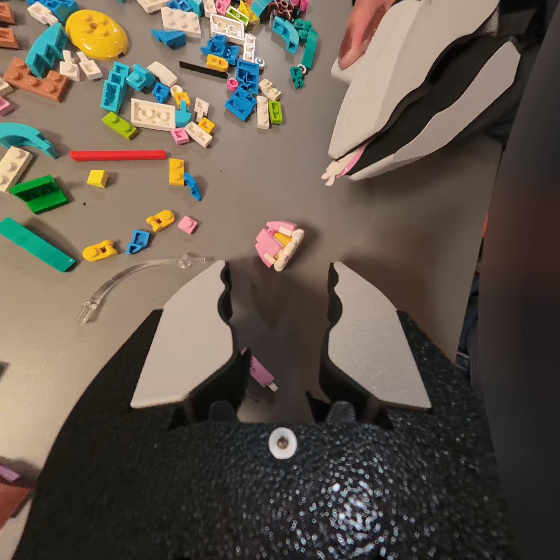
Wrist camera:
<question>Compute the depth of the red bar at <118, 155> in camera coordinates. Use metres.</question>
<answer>It's about 0.134 m away.</answer>
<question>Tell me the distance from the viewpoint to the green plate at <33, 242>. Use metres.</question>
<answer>About 0.113 m from the camera.</answer>
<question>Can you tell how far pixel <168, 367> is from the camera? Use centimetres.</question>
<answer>That's 6.9 cm.</answer>
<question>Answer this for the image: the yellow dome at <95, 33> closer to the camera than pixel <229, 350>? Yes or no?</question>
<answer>no</answer>
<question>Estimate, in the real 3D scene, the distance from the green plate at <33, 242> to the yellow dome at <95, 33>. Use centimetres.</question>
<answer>I get 13.2 cm.</answer>
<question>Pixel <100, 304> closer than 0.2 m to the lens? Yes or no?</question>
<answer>yes</answer>
